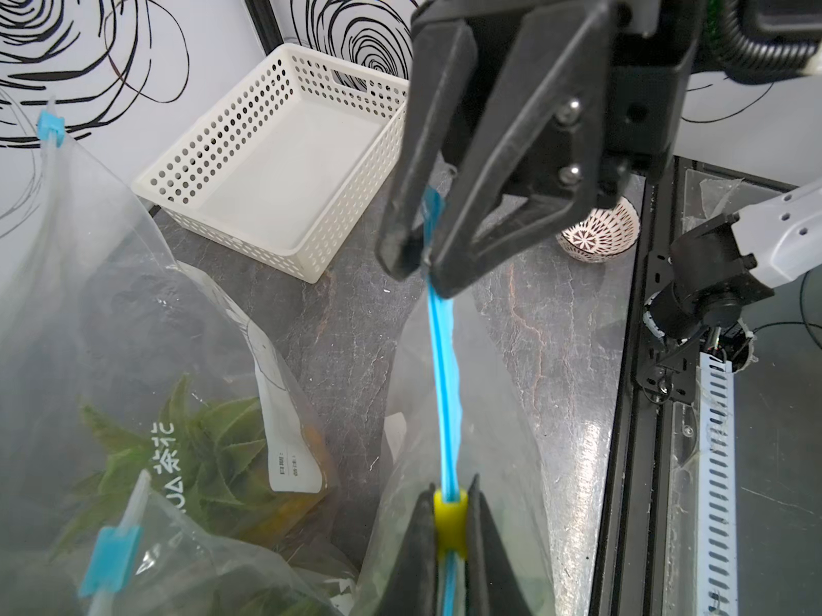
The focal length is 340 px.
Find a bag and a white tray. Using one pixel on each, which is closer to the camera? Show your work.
Bag: at (122, 373), depth ≈ 17.3 cm
White tray: at (269, 178), depth ≈ 55.3 cm
Comparison: 17.3 < 55.3
Answer: bag
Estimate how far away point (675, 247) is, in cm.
37.3
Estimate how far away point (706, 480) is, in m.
0.379
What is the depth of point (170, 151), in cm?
46.9
